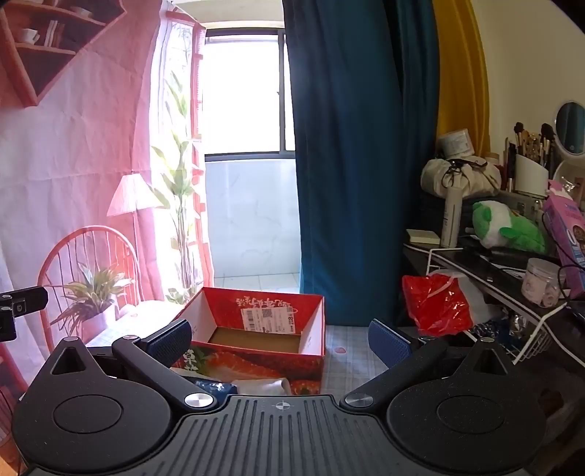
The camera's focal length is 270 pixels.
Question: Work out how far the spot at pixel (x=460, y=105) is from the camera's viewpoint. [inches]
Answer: About 27.9in

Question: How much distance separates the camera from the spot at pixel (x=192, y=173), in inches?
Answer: About 44.0in

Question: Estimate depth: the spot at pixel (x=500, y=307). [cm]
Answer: About 42.4cm

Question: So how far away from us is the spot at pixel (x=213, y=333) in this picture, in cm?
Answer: About 67.6cm

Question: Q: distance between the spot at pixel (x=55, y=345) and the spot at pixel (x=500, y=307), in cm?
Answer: About 104.6cm

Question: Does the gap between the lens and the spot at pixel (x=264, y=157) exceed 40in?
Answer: Yes

